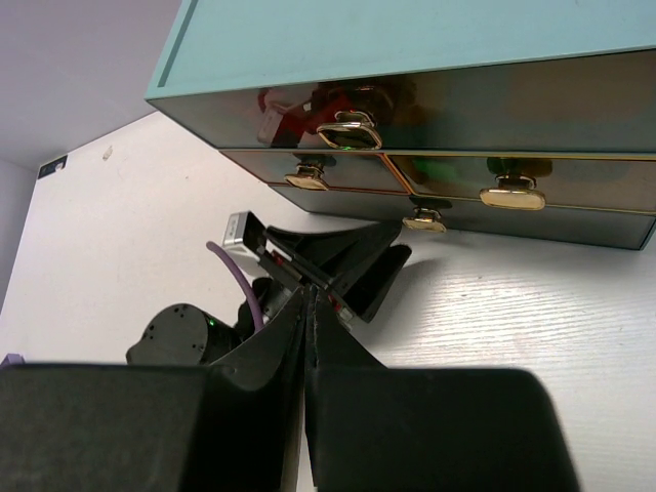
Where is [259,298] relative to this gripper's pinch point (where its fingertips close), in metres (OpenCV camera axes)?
(-0.054, 0.024, 0.203)

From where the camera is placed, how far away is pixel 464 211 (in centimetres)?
33.5

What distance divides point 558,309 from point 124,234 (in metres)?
0.64

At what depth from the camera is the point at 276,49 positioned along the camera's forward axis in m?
0.24

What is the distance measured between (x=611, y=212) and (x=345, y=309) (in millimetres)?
203

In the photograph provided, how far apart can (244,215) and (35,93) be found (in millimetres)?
580

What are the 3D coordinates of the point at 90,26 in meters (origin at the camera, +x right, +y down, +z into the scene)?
(-0.342, -0.325, 0.570)

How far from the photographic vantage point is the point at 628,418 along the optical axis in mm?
287

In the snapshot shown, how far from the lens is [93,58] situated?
625mm

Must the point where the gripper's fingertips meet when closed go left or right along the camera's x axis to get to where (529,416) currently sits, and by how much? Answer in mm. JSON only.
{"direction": "right", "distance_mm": 22}

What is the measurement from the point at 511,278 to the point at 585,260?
0.192 feet

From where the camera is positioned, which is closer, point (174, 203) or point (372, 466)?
point (372, 466)

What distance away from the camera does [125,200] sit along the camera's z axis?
0.70 metres

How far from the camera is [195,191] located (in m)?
0.61

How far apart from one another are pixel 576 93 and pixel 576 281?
21.2 centimetres

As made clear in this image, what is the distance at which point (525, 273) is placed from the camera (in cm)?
35.1

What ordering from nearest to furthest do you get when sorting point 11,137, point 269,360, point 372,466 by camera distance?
point 372,466
point 269,360
point 11,137

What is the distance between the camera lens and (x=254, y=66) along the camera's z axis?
0.805ft

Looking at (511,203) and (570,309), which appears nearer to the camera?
(511,203)

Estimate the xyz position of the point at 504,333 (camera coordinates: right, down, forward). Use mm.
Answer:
(152, 70, 344)

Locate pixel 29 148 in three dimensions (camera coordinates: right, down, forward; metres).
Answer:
(-0.644, -0.224, 0.854)

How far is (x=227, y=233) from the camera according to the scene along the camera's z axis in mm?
395

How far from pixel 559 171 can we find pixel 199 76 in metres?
0.24

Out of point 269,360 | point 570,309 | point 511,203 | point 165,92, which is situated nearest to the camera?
point 269,360

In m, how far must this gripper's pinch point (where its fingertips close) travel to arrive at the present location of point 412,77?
0.12

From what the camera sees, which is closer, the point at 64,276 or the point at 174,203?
the point at 174,203

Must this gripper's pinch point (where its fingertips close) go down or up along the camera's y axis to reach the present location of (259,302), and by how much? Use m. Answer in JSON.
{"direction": "down", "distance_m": 0.028}
